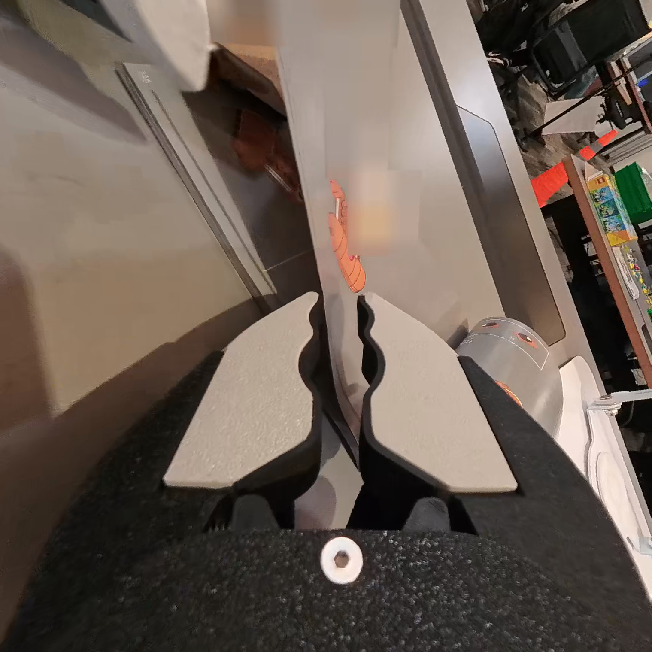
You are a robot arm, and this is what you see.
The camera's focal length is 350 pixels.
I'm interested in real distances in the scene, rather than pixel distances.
How far is the spot at x=74, y=431 from the spot at x=343, y=300? No need to be exact. Write numbers in words.
Answer:
eleven centimetres
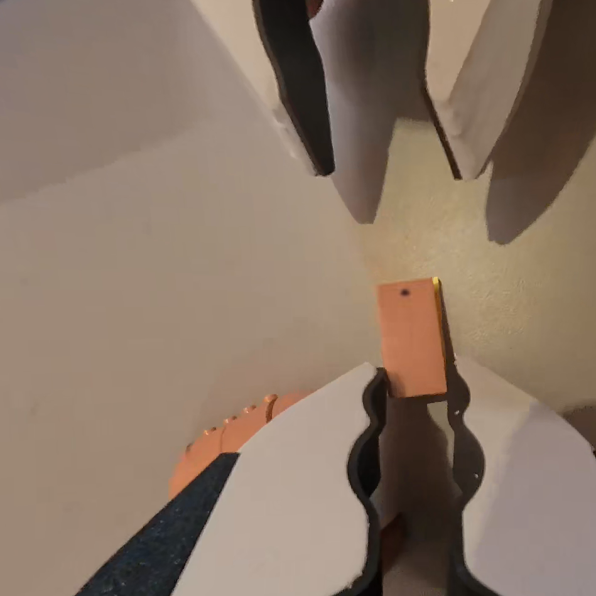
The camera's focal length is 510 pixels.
How far is the spot at x=468, y=276 from the spot at x=266, y=487? No need to be exact. Write numbers in words.
Answer:
nine centimetres
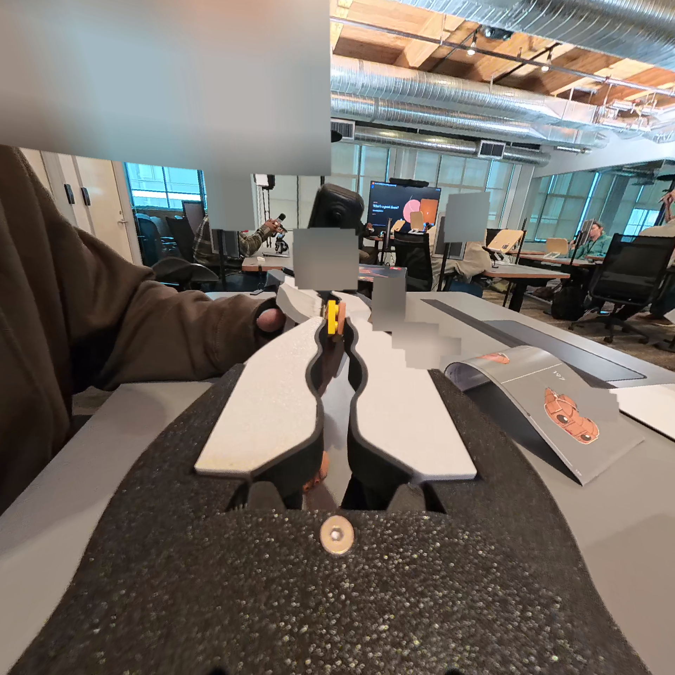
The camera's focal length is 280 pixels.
How far is the spot at x=670, y=45 from the spot at x=373, y=36? No need to be exact. Write numbers in words.
Answer:
three hundred twenty-six centimetres
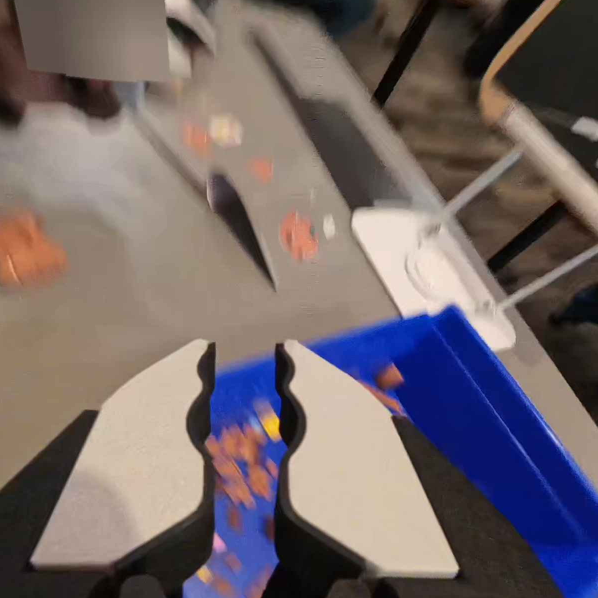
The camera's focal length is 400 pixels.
How far is the spot at x=171, y=254 from the spot at x=276, y=155? No need to be exact. Write numbers in words.
Answer:
twenty-five centimetres
